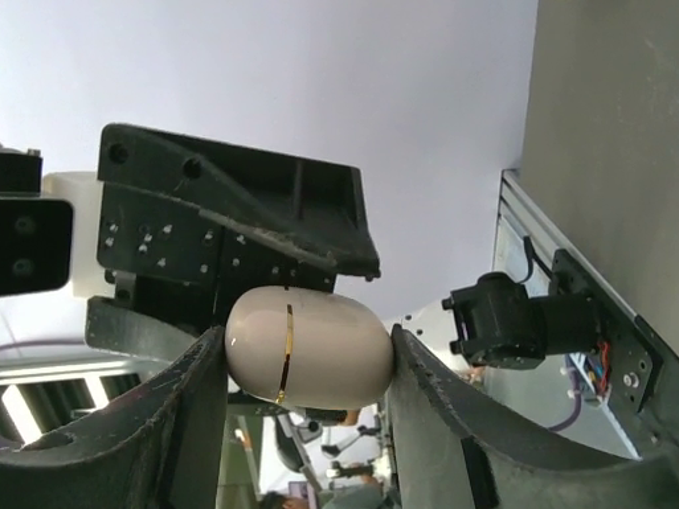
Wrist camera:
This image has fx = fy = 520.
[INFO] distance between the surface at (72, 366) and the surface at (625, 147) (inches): 34.9
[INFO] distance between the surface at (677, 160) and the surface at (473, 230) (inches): 16.9
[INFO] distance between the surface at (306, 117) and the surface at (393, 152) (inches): 5.3
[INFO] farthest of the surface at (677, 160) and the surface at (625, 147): surface at (625, 147)
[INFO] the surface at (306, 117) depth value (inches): 28.2
